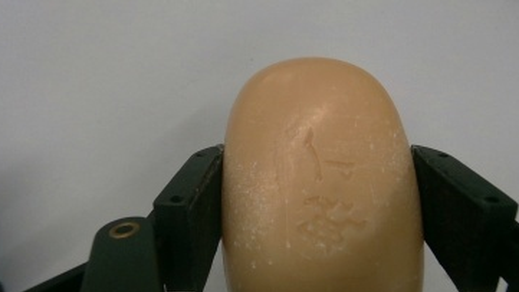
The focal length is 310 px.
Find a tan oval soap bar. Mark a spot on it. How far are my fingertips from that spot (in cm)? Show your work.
Where the fingertips would meet: at (311, 170), depth ~ 11.4 cm
Tan oval soap bar: at (324, 226), depth ~ 7.5 cm
Forward = object depth - fingertip depth = 7.5 - 11.4 = -3.9 cm
Right of the fingertips ~ 0.0 cm
Down from the fingertips ~ 1.1 cm
Total distance = sqrt(forward**2 + right**2 + down**2) = sqrt((-3.9)**2 + 0.0**2 + 1.1**2) = 4.1 cm
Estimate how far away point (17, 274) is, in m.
0.136
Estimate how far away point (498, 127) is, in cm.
16.7
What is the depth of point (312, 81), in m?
0.092
